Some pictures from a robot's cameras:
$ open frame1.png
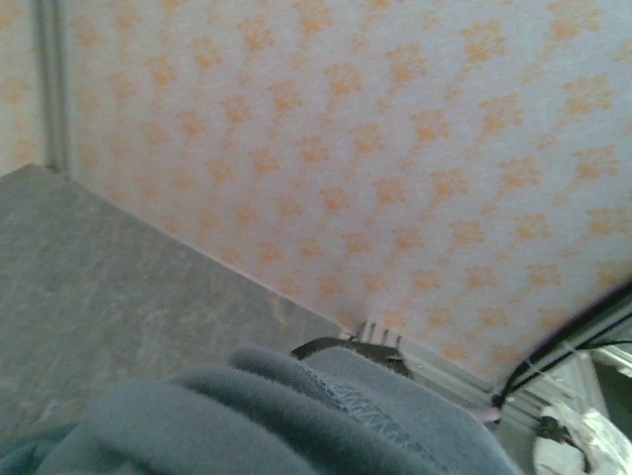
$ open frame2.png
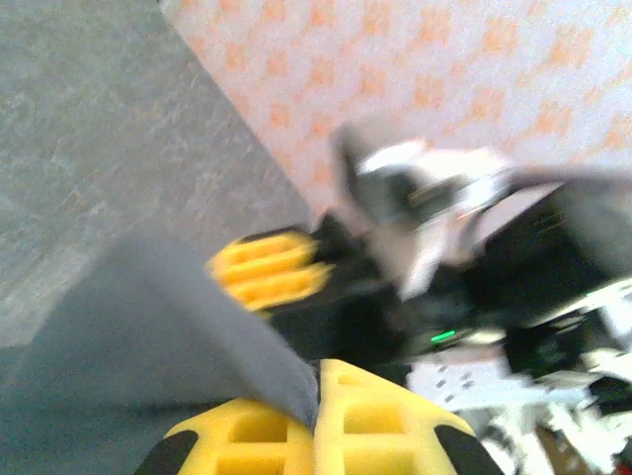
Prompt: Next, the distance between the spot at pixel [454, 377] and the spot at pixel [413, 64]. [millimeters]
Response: 470

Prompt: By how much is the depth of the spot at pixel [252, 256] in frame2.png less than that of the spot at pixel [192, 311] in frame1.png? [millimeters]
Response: 470

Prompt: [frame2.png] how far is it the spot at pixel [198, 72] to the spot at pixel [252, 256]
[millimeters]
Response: 616

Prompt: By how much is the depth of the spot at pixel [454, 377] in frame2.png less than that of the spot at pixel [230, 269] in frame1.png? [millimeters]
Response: 307

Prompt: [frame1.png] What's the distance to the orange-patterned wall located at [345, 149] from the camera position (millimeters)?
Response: 612

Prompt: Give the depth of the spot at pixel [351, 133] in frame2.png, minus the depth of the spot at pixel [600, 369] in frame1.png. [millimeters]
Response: -813

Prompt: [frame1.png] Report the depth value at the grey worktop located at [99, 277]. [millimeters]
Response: 648

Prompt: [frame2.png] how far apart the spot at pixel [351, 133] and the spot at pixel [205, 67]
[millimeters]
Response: 644

